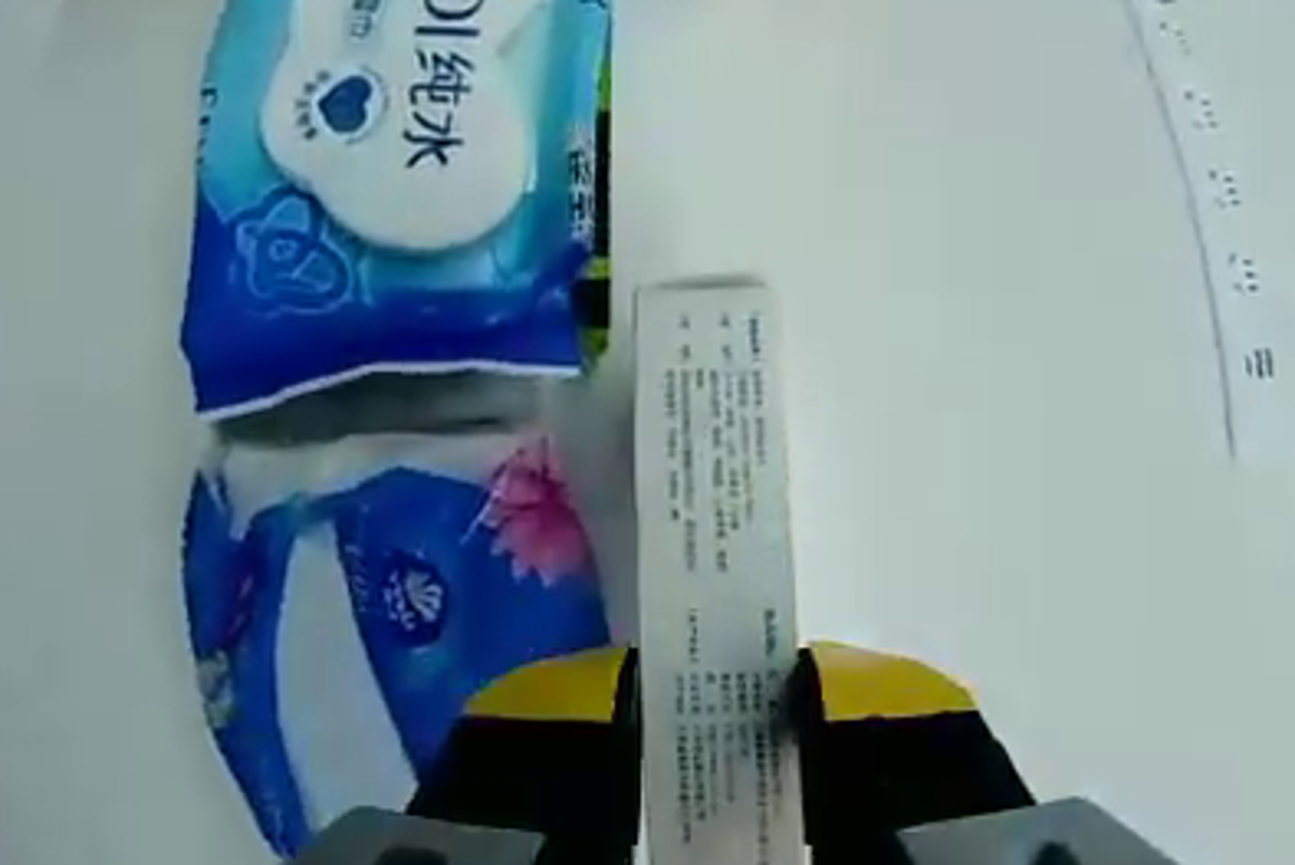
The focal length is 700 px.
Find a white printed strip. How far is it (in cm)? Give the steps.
Pixel: (711, 465)
Endpoints: (638, 591), (793, 586)
Apparent size = √((793 − 638)² + (591 − 586)²) = 155 px
Real size ≈ 2.6 cm
Distance from the camera = focal length × real size / apparent size = 700 × 2.6 / 155 = 11.7 cm
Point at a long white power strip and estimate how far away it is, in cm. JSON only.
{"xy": [1230, 218], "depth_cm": 26.1}
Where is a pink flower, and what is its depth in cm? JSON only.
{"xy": [530, 508], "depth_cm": 14.0}
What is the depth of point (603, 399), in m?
0.188
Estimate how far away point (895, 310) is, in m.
0.211
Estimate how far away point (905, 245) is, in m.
0.216
